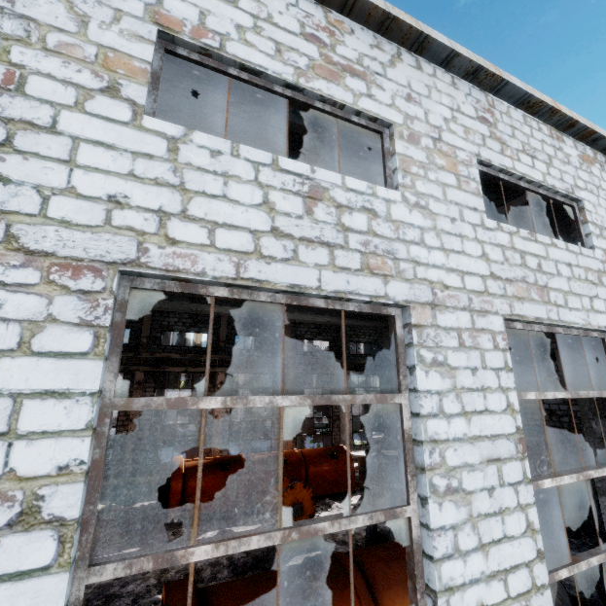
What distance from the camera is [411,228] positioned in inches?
152

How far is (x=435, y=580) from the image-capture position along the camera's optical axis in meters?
2.88

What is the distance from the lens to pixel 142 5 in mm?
3073

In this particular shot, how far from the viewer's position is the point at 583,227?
5.89 metres

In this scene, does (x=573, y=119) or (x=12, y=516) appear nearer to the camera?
(x=12, y=516)

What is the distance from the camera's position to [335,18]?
4236 millimetres

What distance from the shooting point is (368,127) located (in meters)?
4.16

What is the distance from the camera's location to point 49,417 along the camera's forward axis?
6.72 feet

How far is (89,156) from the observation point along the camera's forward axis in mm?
2539

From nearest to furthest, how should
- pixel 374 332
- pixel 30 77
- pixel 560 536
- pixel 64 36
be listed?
pixel 30 77 → pixel 64 36 → pixel 560 536 → pixel 374 332

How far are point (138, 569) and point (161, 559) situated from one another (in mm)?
148

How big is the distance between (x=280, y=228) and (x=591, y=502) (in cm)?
1777

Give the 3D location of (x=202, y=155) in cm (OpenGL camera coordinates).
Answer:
(-95, 140, -295)

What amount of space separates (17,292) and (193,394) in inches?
1499

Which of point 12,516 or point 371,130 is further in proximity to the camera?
point 371,130

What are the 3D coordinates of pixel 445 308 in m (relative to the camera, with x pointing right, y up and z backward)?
(1.73, -0.07, -3.77)

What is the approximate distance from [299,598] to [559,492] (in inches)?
581

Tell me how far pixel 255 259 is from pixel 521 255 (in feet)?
13.6

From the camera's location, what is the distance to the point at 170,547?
2.33 metres

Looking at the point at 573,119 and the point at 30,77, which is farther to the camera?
the point at 573,119

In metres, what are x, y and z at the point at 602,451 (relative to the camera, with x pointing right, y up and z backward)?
(5.55, -2.76, -5.77)

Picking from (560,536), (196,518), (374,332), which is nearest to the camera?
(560,536)

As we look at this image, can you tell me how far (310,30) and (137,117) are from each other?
270cm
